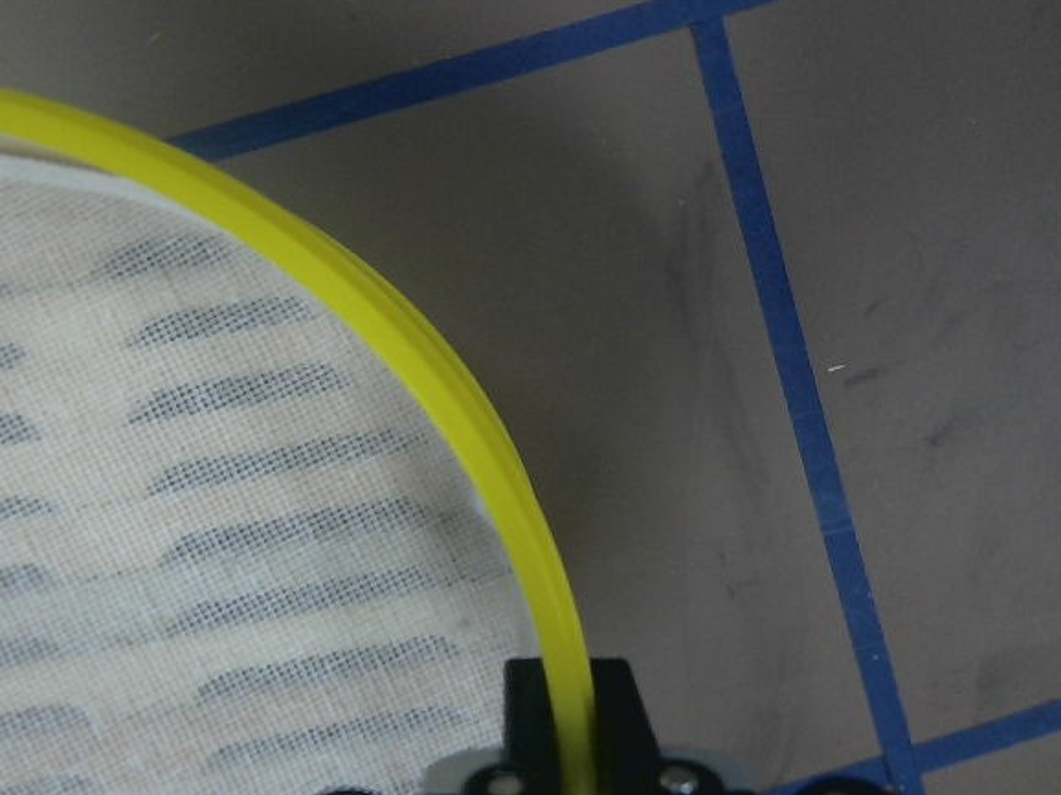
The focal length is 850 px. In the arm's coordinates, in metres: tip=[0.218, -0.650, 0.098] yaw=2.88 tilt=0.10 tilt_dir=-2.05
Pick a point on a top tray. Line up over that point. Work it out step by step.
Top tray: at (382, 318)
Going straight down, the gripper lands at: (539, 598)
Offset right in the picture ≈ -0.031 m
Offset up in the picture ≈ 0.073 m
Picture right, in the arm's axes = (cos(yaw), sin(yaw)) = (cos(2.88), sin(2.88)) = (-0.966, 0.259)
Picture up, in the arm's axes = (-sin(yaw), cos(yaw)) = (-0.259, -0.966)
Move = offset right × picture right + offset up × picture up = -0.031 × (-0.966, 0.259) + 0.073 × (-0.259, -0.966) = (0.011, -0.079) m
Goal = tip + move = (0.218, -0.650) + (0.011, -0.079) = (0.229, -0.729) m
Distance to move = √(0.011² + (-0.079)²) = 0.080 m
Lined up to begin with (within 0.02 m)? 0.080 ≥ 0.02, so no
